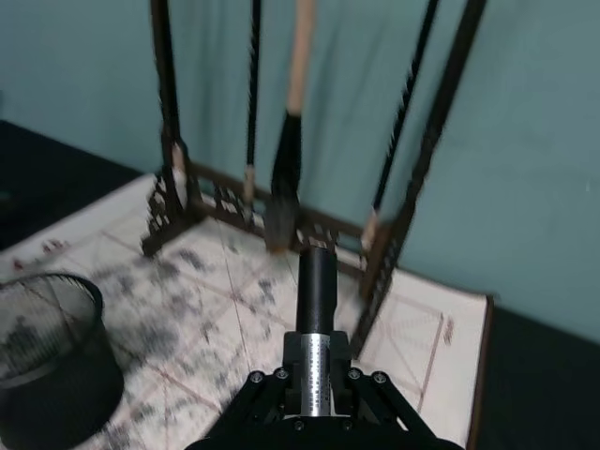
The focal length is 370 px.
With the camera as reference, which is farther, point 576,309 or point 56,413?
point 576,309

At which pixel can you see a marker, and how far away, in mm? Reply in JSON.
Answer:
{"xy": [317, 324], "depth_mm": 161}

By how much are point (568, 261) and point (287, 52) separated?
364mm

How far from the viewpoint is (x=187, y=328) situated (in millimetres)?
324

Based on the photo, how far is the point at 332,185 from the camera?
44.1cm

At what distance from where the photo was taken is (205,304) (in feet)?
1.14

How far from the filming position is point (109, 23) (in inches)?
16.89

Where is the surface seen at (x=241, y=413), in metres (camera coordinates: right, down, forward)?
(-0.020, 0.062, 0.121)

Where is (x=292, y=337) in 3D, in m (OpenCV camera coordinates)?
(-0.003, 0.048, 0.158)

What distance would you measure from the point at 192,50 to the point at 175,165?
0.14 metres

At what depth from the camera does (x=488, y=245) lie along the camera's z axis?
0.41 metres

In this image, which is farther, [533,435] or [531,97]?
[531,97]

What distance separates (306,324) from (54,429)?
0.20 metres

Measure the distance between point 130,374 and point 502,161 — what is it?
38.3 centimetres

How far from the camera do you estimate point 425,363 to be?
0.32 m

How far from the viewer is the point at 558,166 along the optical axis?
340 millimetres

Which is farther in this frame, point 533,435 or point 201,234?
point 201,234

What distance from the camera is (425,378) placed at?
30.7 cm
